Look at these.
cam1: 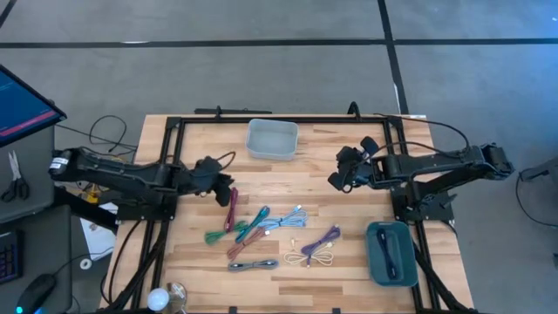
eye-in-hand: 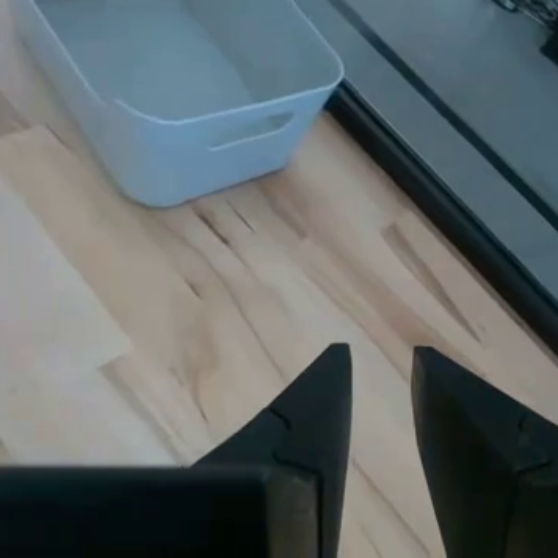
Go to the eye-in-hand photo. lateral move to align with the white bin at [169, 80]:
130 millimetres left.
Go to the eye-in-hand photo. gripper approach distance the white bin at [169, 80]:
298 millimetres.
